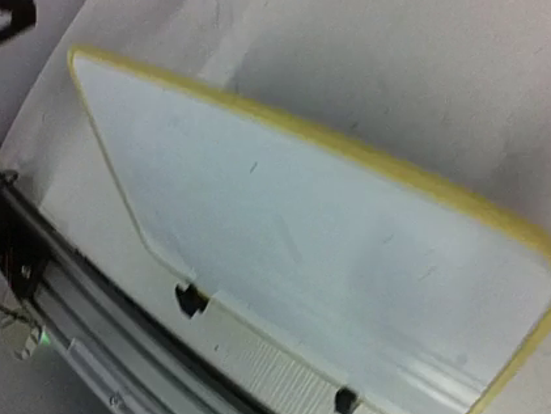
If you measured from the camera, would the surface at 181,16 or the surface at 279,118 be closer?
the surface at 279,118
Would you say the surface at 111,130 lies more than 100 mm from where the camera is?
yes
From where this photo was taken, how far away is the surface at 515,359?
157 mm
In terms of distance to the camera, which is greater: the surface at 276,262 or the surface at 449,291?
the surface at 276,262
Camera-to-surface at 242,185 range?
214 mm
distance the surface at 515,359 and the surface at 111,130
262 mm
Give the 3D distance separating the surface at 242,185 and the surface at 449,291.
107 mm
